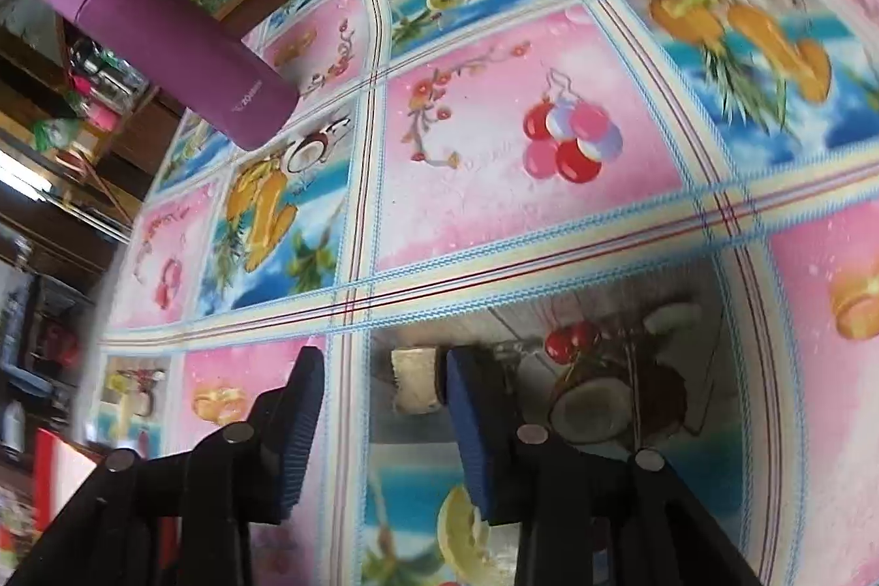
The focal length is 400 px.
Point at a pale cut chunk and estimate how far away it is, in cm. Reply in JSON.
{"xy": [417, 380], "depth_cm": 11.5}
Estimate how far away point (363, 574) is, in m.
0.111
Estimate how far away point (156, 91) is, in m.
1.126
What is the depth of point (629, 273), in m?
0.106
